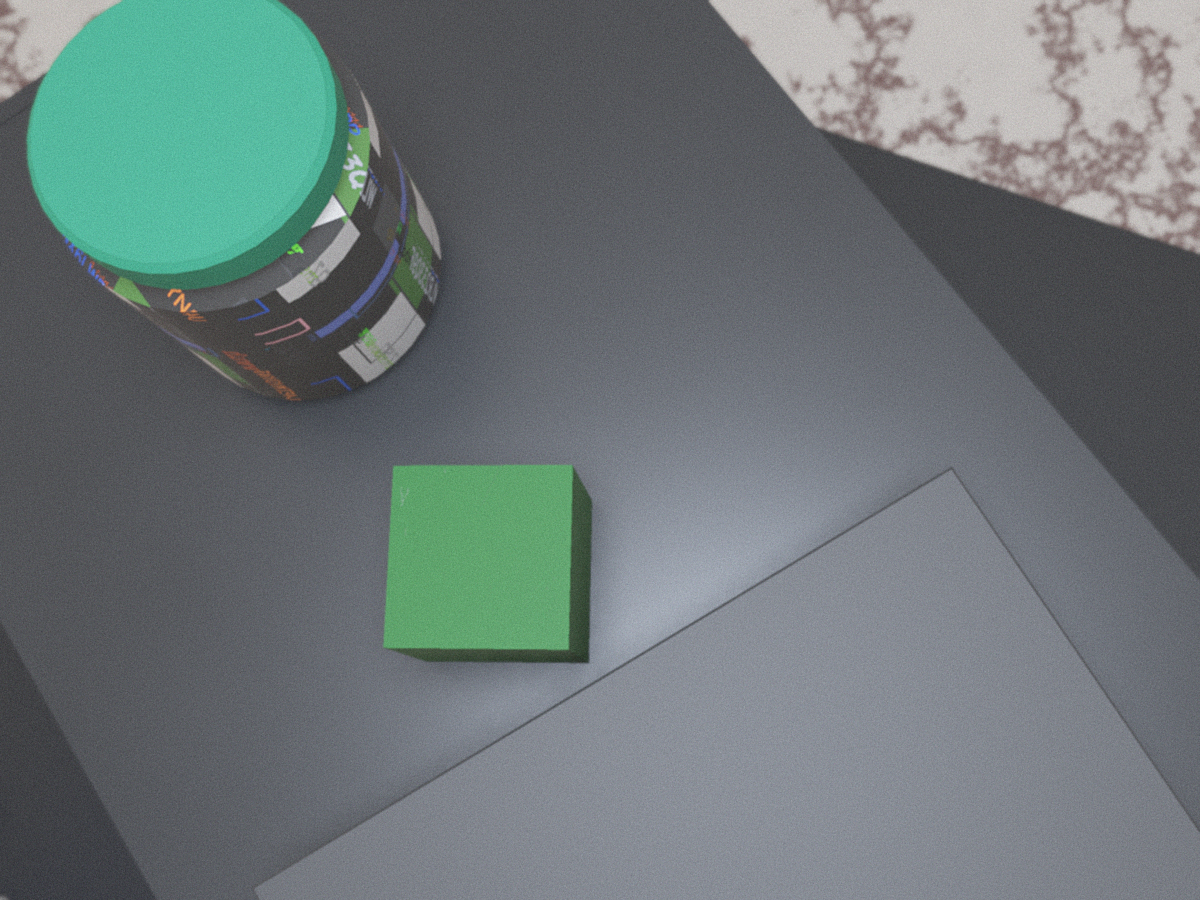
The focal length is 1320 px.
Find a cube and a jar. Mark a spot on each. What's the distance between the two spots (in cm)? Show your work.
Cube: pixel (489, 564), depth ≈ 35.6 cm
Jar: pixel (236, 192), depth ≈ 32.2 cm
Difference in the image plane ≈ 11.1 cm
Depth difference = 35.6 - 32.2 = 3.4 cm
Total distance = √(difference in the image plane² + depth difference²) = √(11.1² + 3.4²) = 11.6 cm
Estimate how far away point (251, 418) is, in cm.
42.6
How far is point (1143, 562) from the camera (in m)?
0.387
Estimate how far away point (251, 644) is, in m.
0.409
